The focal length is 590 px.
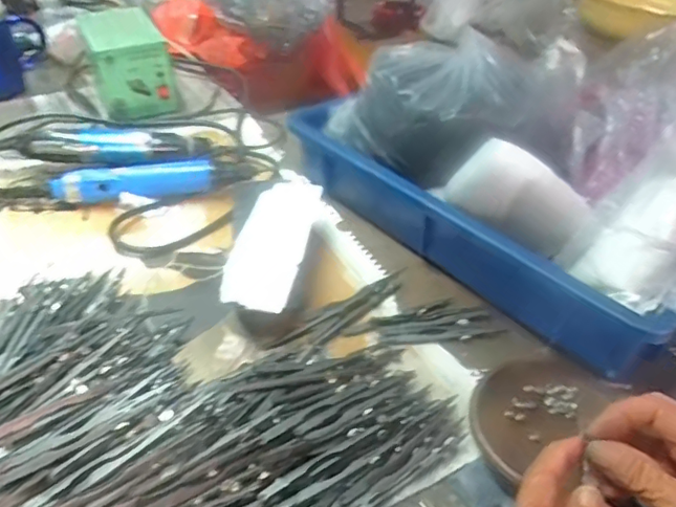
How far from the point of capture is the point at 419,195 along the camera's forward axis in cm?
52.3

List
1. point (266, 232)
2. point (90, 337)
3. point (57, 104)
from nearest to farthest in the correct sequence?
1. point (90, 337)
2. point (266, 232)
3. point (57, 104)

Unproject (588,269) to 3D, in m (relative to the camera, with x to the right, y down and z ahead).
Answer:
(0.194, 0.013, 0.455)

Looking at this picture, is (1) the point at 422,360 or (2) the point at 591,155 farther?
(2) the point at 591,155

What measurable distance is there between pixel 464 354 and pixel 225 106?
535 millimetres

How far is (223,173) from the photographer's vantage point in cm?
63.4

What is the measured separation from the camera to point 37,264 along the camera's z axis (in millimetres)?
541

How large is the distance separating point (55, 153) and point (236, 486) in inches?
18.04

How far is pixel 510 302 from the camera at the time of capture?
1.643 ft

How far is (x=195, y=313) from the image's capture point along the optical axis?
0.51 metres

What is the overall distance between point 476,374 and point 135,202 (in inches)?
15.18

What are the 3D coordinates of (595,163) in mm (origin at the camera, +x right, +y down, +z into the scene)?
(245, -85, 558)

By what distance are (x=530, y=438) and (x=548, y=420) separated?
0.02 m

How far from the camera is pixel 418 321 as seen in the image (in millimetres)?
504

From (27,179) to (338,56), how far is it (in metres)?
0.60

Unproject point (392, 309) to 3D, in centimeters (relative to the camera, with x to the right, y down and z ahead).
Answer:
(4.9, 5.1, 53.0)

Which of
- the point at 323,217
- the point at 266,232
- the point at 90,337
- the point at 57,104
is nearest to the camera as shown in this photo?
the point at 90,337

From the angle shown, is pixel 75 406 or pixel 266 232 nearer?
pixel 75 406

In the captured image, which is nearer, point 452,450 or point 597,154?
point 452,450

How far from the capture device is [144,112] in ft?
2.55

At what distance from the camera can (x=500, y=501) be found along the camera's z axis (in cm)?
38.1

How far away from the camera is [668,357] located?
0.48 m

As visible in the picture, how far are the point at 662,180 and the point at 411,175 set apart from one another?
0.699 ft
